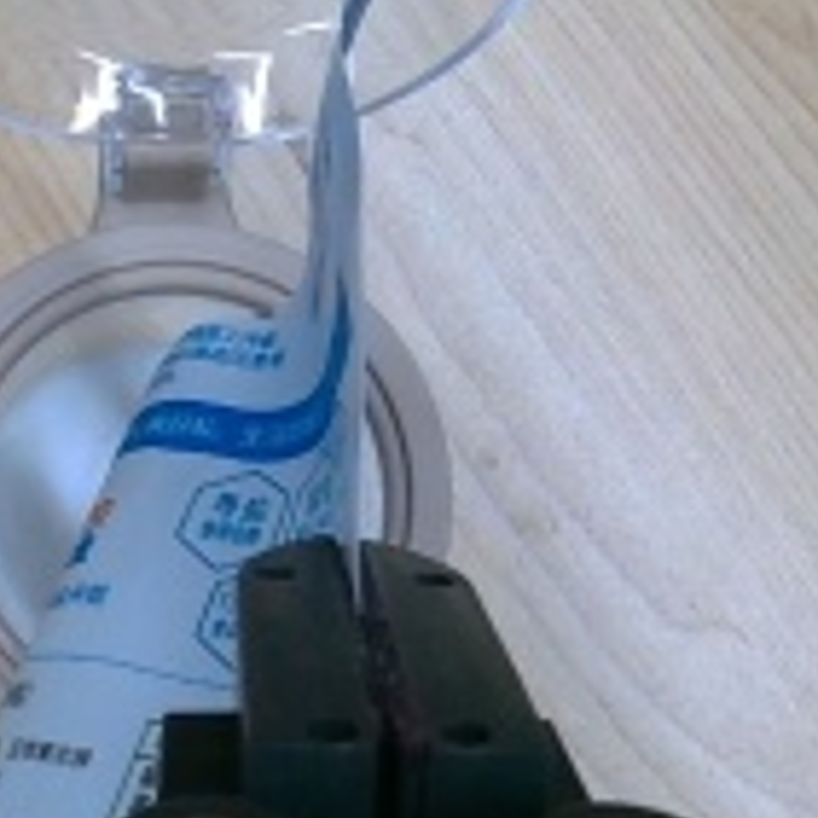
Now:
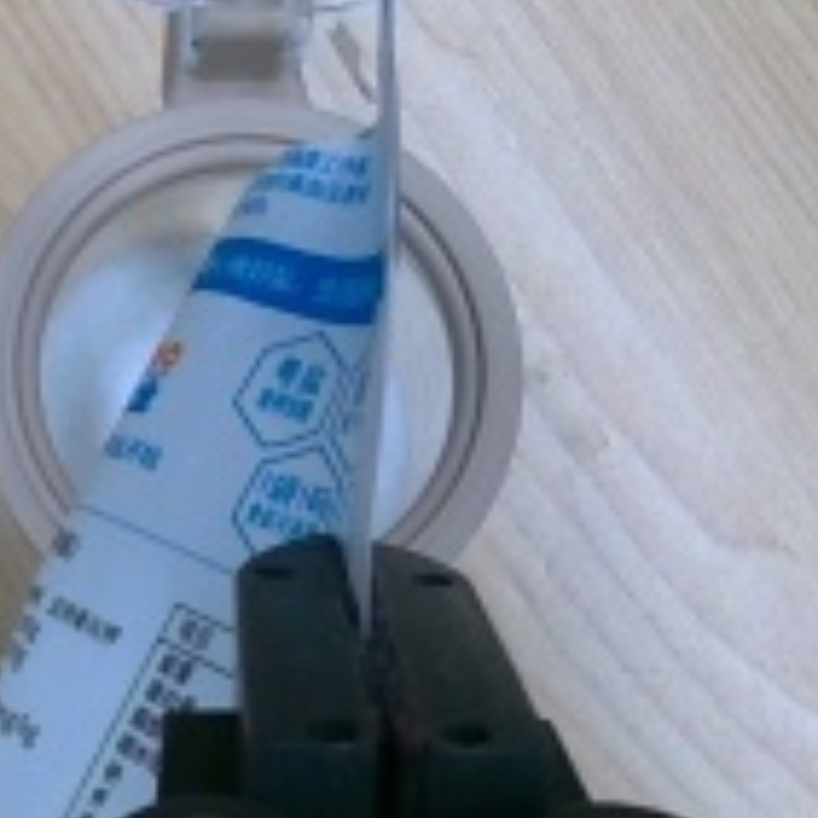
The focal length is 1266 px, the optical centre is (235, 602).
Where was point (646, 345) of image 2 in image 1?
[596, 428]
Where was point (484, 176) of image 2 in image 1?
[432, 262]
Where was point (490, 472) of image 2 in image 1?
hidden
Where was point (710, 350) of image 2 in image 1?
[659, 433]
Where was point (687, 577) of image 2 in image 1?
[638, 660]
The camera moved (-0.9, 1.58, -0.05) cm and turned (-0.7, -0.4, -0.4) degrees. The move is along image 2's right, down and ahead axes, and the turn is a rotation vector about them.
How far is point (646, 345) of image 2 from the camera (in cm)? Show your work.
In image 1: (596, 428)
Lens distortion: small
Corrected for the turn = (596, 428) rotated by (0.7, 0.4, 0.4) degrees = (607, 414)
Disparity in y = 414 - 345 = 69 px
Pixels from centre = 414 - 602 = -188 px
Depth = (focal length * move down - pixels from centre * move ahead) / disparity = (1266 * 1.58 - (-188) * (-0.05)) / 69 = (2000.28 - 9.4) / 69 = 1990.88 / 69 = 28.9 cm
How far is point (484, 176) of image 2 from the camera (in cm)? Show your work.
In image 1: (432, 262)
Lens distortion: small
Corrected for the turn = (432, 262) rotated by (0.7, 0.4, 0.4) degrees = (444, 246)
Disparity in y = 246 - 176 = 70 px
Pixels from centre = 246 - 602 = -356 px
Depth = (focal length * move down - pixels from centre * move ahead) / disparity = (1266 * 1.58 - (-356) * (-0.05)) / 70 = (2000.28 - 17.8) / 70 = 1982.48 / 70 = 28.3 cm
